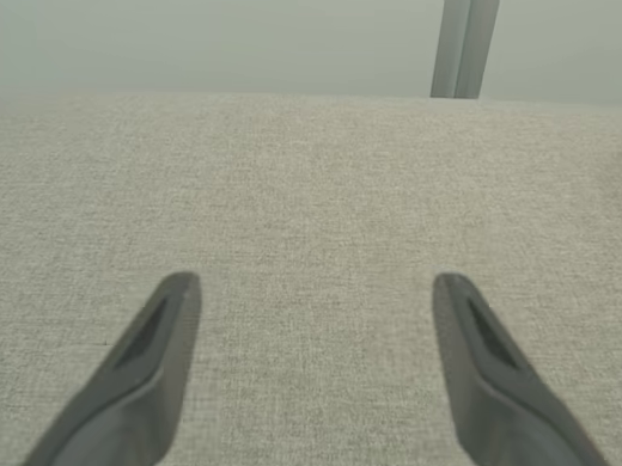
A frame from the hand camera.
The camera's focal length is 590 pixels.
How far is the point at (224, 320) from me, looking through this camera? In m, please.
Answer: ~0.232 metres
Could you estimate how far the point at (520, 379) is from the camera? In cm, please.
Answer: ~8.4 centimetres
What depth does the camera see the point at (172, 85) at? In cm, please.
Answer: ~70.5 centimetres
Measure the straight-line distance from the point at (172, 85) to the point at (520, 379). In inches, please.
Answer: ~26.8 inches
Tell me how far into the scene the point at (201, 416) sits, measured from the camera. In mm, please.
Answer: ~196 millimetres
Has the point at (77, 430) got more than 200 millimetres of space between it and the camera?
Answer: no
